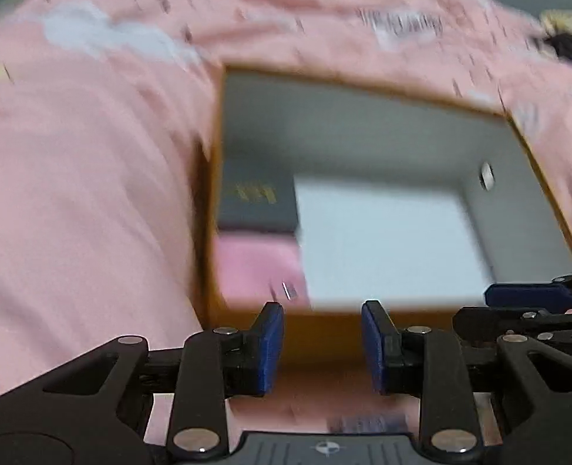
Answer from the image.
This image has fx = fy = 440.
Find the depth of pixel (87, 204). Answer in centimeters. Format: JSON
Answer:
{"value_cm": 21.2}
Find the depth of pixel (64, 177). Answer in centimeters. Format: JSON
Answer:
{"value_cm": 21.4}
Find the depth of pixel (339, 268). Answer in centimeters. Format: JSON
Answer:
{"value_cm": 38.8}
Find the depth of pixel (404, 314). Answer in centimeters. Format: JSON
Answer:
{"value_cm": 24.9}
Find the depth of pixel (304, 80). Answer in centimeters. Format: JSON
Answer:
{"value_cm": 35.7}
Find the depth of pixel (468, 211). Answer in centimeters. Format: JSON
Answer:
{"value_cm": 47.1}
